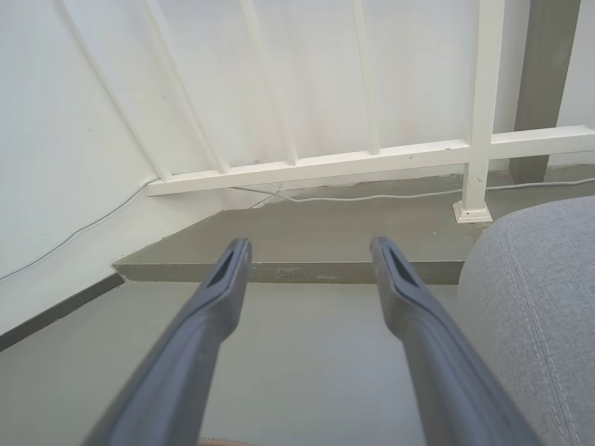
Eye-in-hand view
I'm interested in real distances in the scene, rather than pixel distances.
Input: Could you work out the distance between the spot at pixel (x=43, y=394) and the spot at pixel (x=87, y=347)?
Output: 0.130 m
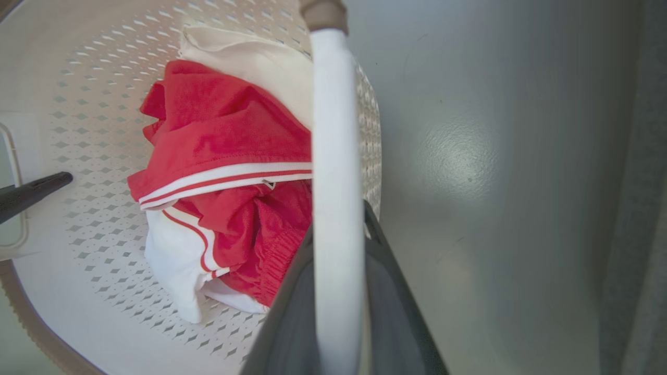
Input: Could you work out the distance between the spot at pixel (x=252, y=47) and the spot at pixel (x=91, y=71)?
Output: 0.150 m
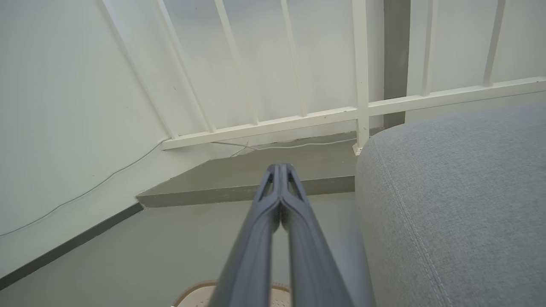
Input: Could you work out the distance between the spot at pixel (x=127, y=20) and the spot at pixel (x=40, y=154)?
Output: 0.580 m
